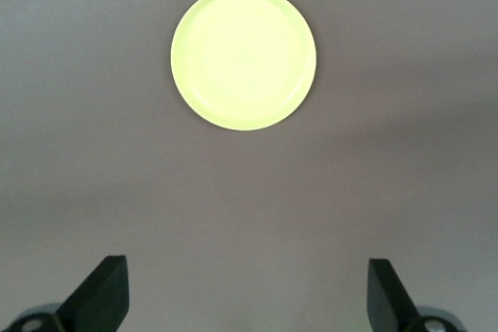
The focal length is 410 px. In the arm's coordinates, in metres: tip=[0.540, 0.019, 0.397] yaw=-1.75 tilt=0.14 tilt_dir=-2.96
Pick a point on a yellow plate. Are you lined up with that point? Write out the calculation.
Yellow plate: at (242, 47)
Where the gripper would land: (253, 94)
Offset right in the picture ~ -0.013 m
Offset up in the picture ~ 0.062 m
Picture right, in the arm's axes = (cos(yaw), sin(yaw)) = (cos(-1.75), sin(-1.75)) = (-0.178, -0.984)
Picture up, in the arm's axes = (-sin(yaw), cos(yaw)) = (0.984, -0.178)
Move = offset right * picture right + offset up * picture up = -0.013 * (-0.178, -0.984) + 0.062 * (0.984, -0.178) = (0.063, 0.002) m
New position = tip + move = (0.540, 0.019) + (0.063, 0.002) = (0.603, 0.021) m
Distance to move = sqrt(0.063**2 + 0.002**2) = 0.063 m
Lined up (within 0.02 m)? 0.063 >= 0.02, so no
